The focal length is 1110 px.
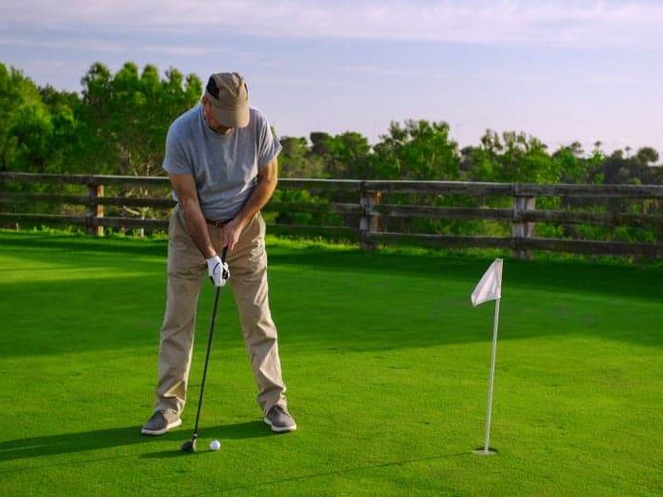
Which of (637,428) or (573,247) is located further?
(573,247)

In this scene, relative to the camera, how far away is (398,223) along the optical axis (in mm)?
36381

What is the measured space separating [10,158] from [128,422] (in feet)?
104

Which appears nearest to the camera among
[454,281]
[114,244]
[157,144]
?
[454,281]

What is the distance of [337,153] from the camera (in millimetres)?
56626

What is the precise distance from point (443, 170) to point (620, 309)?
140ft

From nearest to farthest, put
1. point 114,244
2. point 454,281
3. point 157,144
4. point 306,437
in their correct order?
point 306,437 → point 454,281 → point 114,244 → point 157,144

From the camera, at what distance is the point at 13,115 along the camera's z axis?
35.7 meters

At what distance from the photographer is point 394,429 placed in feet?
16.9

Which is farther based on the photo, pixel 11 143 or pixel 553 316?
pixel 11 143

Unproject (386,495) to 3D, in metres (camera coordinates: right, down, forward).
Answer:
(0.20, 0.92, 4.12)

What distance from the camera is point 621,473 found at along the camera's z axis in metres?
4.45

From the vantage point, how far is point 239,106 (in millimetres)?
4846

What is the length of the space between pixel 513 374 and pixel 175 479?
111 inches

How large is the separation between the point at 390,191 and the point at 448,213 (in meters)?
0.93

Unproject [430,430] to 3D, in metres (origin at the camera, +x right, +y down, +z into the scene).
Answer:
(0.46, 0.84, 5.16)

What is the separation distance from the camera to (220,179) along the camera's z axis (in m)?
5.05

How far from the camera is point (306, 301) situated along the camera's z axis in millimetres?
9980

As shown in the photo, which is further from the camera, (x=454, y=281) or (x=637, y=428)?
(x=454, y=281)

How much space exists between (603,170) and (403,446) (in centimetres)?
5077

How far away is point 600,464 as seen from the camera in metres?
4.59

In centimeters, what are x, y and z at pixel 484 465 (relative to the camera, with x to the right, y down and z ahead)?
(62, 89, 454)

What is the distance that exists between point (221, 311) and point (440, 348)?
235cm
